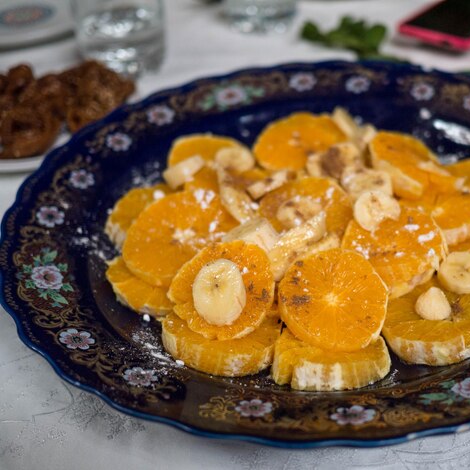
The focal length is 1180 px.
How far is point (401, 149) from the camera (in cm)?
75.1
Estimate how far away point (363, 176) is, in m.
0.722
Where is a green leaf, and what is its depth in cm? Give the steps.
Pixel: (350, 37)
Endpoints: (301, 29), (400, 59)
Span in pixels = √((400 − 301)² + (59 − 29)²) = 103 px
Physical span ≈ 8.2 cm
Distance from the camera = focal length × physical span / span in pixels = 1180 × 8.2 / 103 = 93.9 cm
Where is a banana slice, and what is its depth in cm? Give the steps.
Pixel: (296, 244)
Endpoints: (271, 268), (325, 212)
Span in pixels = √((325 − 271)² + (268 − 212)²) = 78 px
Physical span ≈ 4.4 cm
Distance from the camera = focal length × physical span / span in pixels = 1180 × 4.4 / 78 = 66.6 cm
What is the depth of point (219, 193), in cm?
72.4
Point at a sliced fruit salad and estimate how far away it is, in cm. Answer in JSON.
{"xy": [324, 252], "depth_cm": 65.8}
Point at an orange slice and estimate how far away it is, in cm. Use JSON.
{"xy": [449, 333], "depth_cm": 62.6}
